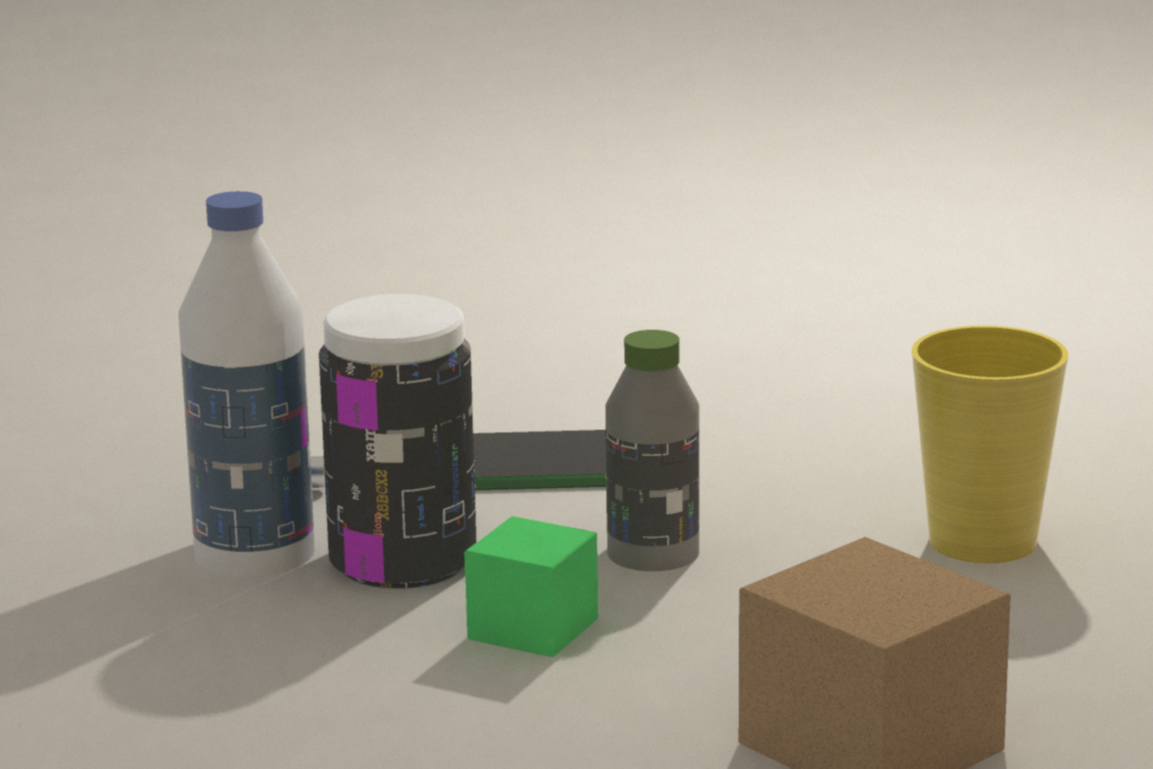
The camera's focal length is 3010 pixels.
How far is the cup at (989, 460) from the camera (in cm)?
168.2
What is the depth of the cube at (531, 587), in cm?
164.2
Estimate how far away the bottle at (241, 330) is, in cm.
165.0
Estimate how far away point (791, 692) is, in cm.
141.6
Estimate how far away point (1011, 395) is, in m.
1.60
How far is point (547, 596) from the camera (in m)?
1.53
